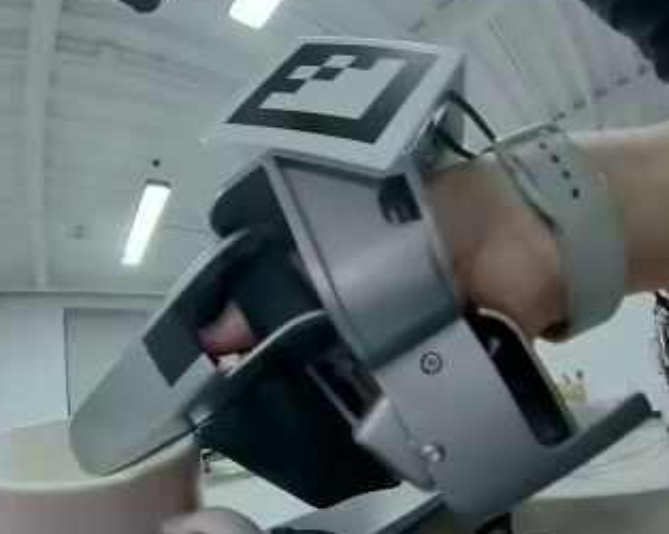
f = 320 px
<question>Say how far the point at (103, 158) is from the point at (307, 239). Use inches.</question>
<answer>106.9 in</answer>
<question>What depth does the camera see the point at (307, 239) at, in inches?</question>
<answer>3.3 in</answer>
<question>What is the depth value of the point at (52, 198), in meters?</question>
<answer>2.123 m</answer>
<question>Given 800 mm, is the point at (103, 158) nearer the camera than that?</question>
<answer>no</answer>
